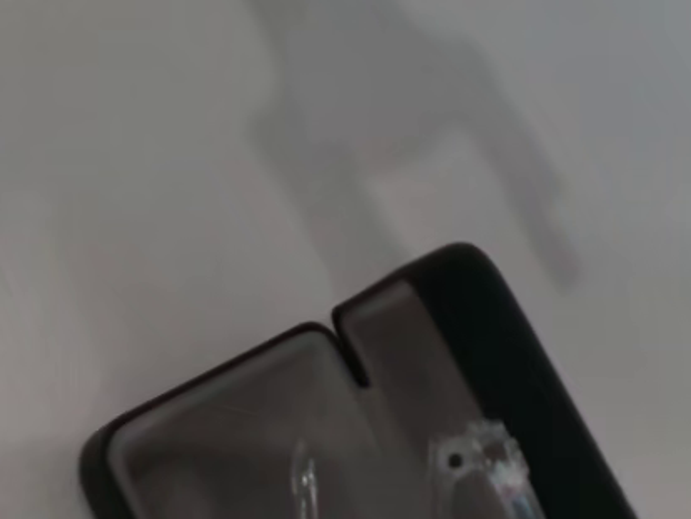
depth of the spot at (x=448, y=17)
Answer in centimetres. 30.6 centimetres
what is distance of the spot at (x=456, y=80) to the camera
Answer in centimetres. 29.9 centimetres
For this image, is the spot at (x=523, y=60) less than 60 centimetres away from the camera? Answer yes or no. yes
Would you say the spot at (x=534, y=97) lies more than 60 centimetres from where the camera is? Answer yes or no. no
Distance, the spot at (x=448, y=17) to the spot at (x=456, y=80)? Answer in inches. 0.9 inches
